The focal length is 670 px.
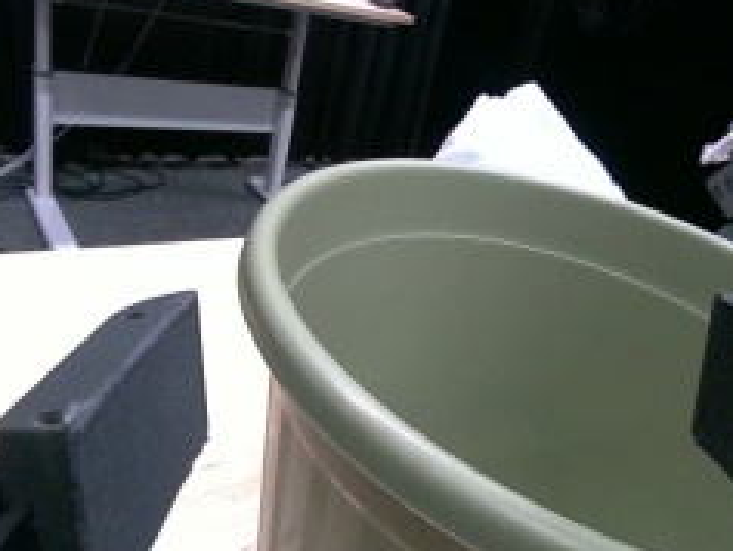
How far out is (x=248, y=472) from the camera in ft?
1.234

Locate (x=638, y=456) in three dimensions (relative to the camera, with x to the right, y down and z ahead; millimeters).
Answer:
(98, 65, 237)

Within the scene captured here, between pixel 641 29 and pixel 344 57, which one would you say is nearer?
pixel 641 29

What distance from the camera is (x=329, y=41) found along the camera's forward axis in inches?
94.29

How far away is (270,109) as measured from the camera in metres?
2.189

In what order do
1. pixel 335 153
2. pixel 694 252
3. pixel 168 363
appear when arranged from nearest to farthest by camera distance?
pixel 168 363
pixel 694 252
pixel 335 153

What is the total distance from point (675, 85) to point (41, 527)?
1.627m

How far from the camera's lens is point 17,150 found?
2.181 metres

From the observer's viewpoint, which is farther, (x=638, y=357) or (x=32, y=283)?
(x=32, y=283)

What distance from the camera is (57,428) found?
0.207 feet

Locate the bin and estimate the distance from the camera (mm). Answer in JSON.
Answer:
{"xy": [480, 379], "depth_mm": 253}

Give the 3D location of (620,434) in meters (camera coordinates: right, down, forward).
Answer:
(0.093, 0.059, 0.242)

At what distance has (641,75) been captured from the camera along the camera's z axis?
5.015ft

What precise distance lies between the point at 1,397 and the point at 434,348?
0.896 ft

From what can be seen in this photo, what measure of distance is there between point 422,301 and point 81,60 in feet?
6.793

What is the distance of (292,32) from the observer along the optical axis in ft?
6.724

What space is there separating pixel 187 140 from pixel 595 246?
2445 millimetres

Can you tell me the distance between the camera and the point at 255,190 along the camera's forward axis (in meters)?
2.476
